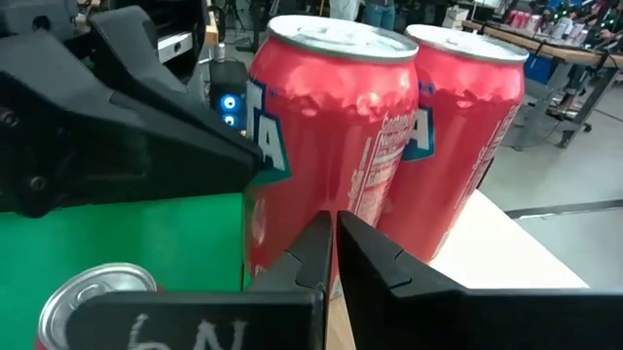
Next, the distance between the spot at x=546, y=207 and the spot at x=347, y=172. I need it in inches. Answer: About 96.7 inches
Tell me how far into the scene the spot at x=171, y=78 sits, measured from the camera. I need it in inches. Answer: About 4.7 inches
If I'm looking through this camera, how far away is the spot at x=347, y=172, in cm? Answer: About 10.7 centimeters
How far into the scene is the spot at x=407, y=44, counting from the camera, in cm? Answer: About 11.3 centimeters
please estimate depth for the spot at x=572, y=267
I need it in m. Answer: About 1.603 meters
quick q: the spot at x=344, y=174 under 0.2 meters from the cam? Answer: Yes
